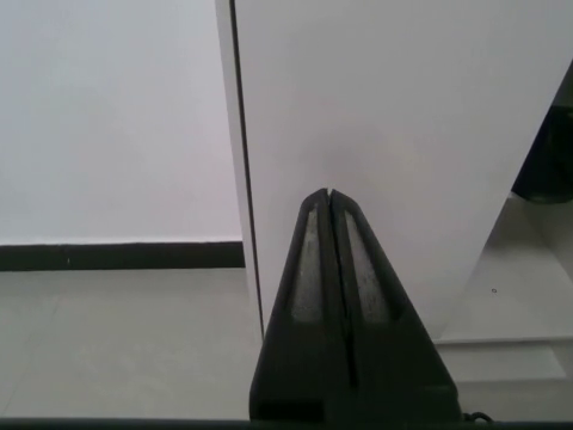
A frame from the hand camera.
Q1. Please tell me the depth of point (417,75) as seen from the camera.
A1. 25.3 centimetres

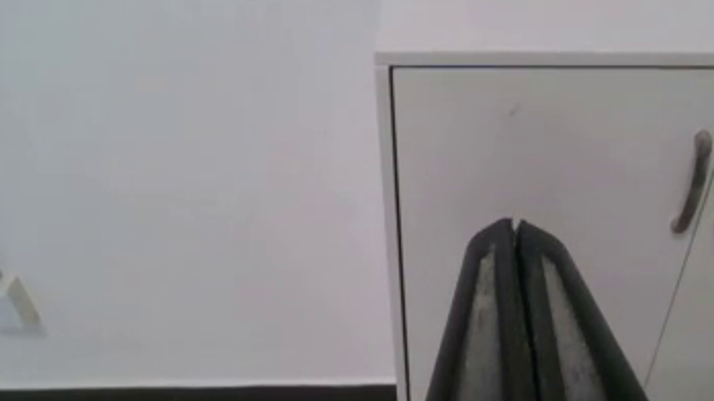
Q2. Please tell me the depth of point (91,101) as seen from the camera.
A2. 76.1 centimetres

